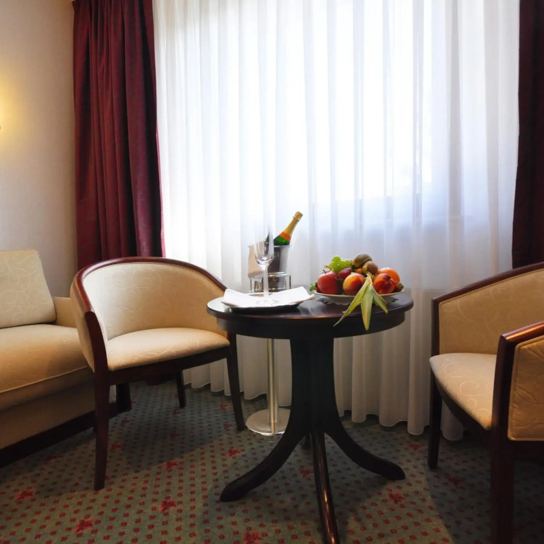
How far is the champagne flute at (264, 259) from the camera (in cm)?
139.6
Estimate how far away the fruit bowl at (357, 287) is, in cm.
129.0
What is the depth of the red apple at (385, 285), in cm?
125.8
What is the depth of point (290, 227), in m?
1.71
